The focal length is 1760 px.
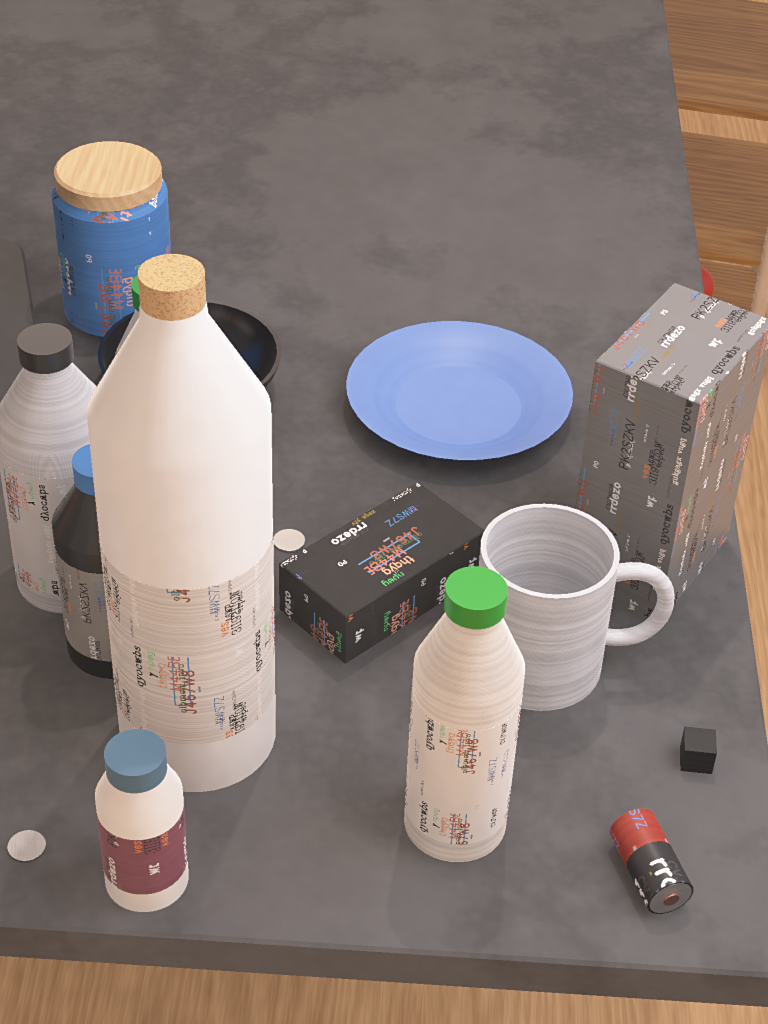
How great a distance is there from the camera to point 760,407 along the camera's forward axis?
89.39 inches

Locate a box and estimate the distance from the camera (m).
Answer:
(377, 571), 1.041 m

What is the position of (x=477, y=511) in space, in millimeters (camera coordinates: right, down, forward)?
(61, 0, 1145)

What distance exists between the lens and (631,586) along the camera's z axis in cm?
106.6

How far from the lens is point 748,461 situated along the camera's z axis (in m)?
2.19

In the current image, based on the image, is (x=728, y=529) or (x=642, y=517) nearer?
(x=642, y=517)

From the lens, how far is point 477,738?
869 mm

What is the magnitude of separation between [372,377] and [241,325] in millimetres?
104

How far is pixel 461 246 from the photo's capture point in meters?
1.38

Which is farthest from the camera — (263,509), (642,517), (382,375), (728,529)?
(382,375)

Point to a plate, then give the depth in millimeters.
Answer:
[459,390], 1234 millimeters

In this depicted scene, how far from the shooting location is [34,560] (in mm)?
1039

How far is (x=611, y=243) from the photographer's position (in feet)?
4.56

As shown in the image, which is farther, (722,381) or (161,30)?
(161,30)

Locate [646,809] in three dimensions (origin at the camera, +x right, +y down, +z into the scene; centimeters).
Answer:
(14.0, 15.8, 93.4)

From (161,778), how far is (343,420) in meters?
0.41

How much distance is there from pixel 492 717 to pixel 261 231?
0.63 metres

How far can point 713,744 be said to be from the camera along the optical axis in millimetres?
978

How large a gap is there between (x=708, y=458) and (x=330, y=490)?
0.866ft
